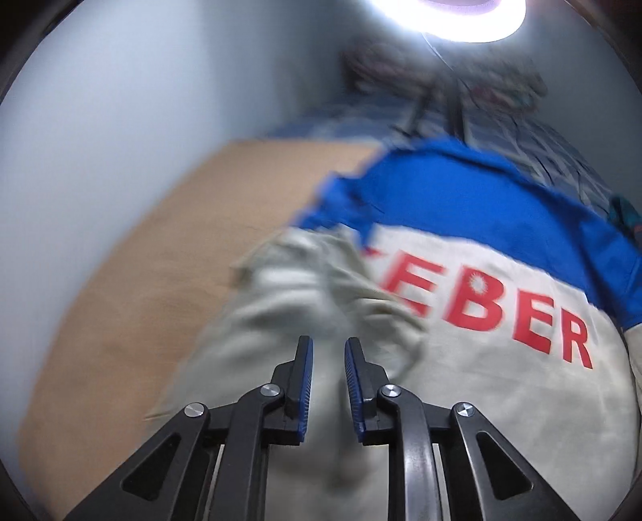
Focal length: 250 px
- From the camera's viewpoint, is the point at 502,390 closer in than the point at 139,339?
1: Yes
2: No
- 1: Yes
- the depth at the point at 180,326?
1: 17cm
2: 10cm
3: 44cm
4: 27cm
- 1: 17cm
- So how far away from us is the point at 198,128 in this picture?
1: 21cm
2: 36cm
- 2: 36cm
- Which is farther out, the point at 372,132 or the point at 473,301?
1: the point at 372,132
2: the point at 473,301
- 1: the point at 372,132
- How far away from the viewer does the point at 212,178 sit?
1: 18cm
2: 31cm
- 2: 31cm
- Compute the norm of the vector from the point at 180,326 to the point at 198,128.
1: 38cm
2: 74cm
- 1: 38cm
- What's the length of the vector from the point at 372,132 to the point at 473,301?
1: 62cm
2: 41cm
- 2: 41cm
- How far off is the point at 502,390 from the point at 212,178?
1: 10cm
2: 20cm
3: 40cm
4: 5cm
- 3: 40cm
